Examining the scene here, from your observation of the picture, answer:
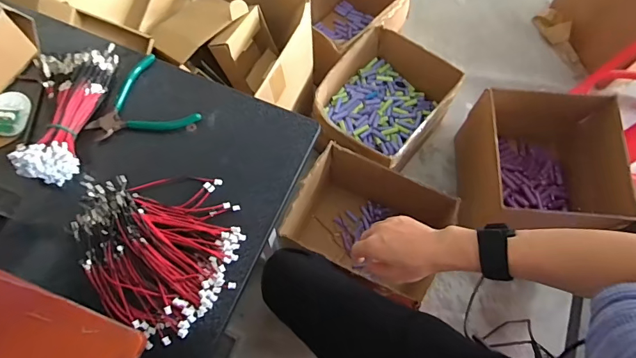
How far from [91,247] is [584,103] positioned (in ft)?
3.866

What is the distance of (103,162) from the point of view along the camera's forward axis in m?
0.467

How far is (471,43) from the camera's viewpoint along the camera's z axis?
155.9 cm

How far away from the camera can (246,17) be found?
0.937 m

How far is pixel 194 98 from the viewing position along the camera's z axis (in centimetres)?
50.8

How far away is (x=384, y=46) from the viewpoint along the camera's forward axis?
49.73 inches

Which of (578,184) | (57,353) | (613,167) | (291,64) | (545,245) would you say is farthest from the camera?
(578,184)

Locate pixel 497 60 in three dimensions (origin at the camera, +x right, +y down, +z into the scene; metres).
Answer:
(0.689, -0.456, 1.525)

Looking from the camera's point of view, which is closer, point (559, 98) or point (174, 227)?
point (174, 227)

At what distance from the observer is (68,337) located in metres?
0.285

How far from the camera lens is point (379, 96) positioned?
1.255 metres

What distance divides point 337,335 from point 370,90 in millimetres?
840

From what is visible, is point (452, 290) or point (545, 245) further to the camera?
point (452, 290)

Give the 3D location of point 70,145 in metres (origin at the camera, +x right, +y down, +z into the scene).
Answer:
(-0.274, -0.037, 0.440)

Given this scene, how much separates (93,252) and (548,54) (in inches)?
66.13

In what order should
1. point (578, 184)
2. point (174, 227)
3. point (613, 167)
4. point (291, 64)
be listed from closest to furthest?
point (174, 227) → point (291, 64) → point (613, 167) → point (578, 184)

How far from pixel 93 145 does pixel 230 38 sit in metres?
0.502

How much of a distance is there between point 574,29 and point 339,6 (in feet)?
2.903

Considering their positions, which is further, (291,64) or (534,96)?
(534,96)

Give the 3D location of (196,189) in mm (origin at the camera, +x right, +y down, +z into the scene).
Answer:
(-137, 12, 448)

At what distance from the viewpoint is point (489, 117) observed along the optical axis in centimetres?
104.1

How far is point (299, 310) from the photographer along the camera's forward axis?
0.683m

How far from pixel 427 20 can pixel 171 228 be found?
1.447m
